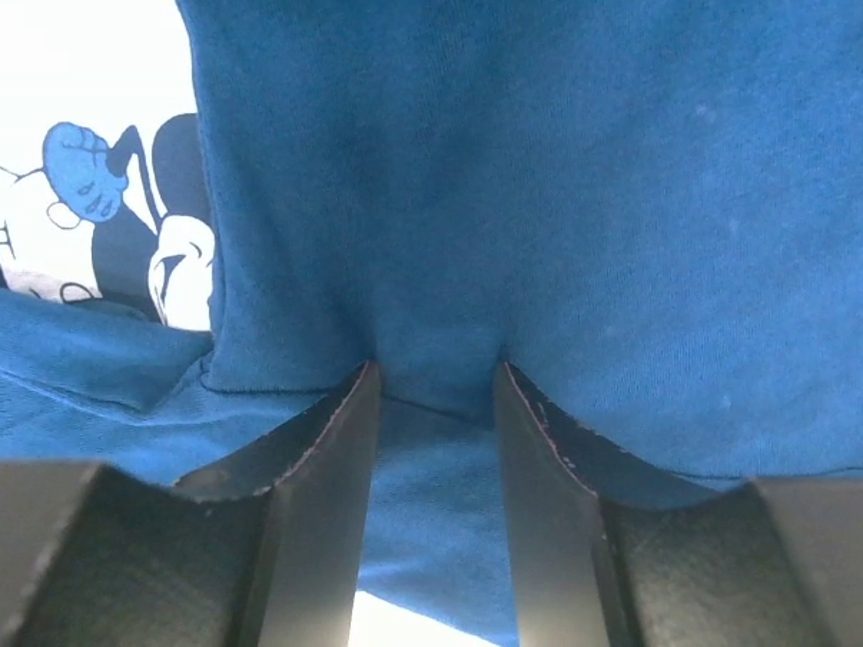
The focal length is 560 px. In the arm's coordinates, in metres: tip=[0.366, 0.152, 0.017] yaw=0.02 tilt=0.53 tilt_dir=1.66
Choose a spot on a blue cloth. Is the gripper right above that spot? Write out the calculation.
Blue cloth: pixel (604, 175)
Spot straight below the gripper: (431, 374)
Gap right in the picture: about 0.040 m
Gap up in the picture: about 0.053 m
Picture right, in the arm's axes = (cos(yaw), sin(yaw)) = (cos(0.02), sin(0.02)) = (1.000, 0.020)
Picture up, in the arm's axes = (-sin(yaw), cos(yaw)) = (-0.020, 1.000)
Move = gap right * picture right + gap up * picture up = 0.040 * (1.000, 0.020) + 0.053 * (-0.020, 1.000) = (0.039, 0.054) m
Target = tip + move = (0.366, 0.152) + (0.039, 0.054) = (0.405, 0.206) m
Distance to move = sqrt(0.039^2 + 0.054^2) = 0.067 m
Lined up (within 0.02 m)? 0.067 >= 0.02, so no
